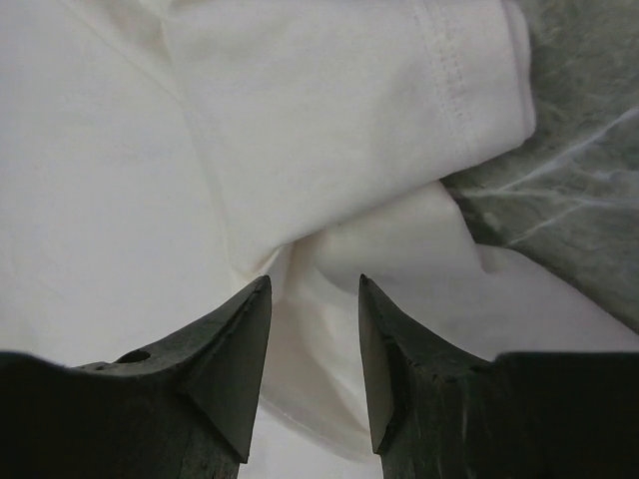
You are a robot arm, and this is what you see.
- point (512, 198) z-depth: 153 mm
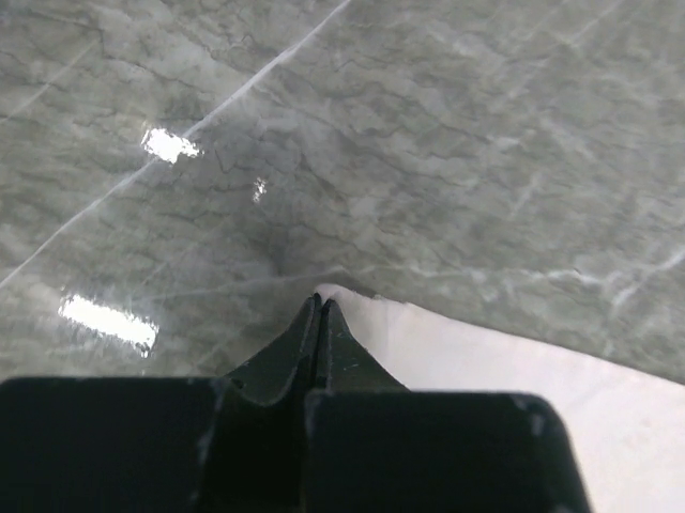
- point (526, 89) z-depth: 199 mm
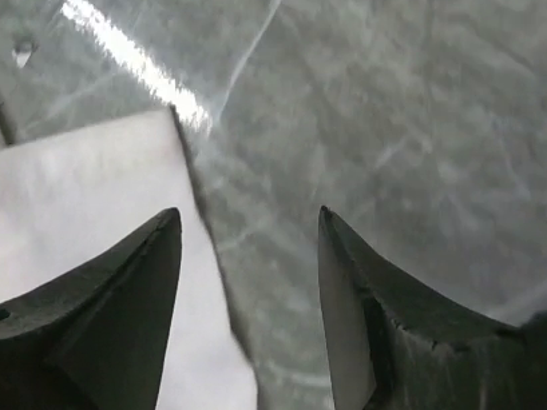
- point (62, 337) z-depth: 68 mm
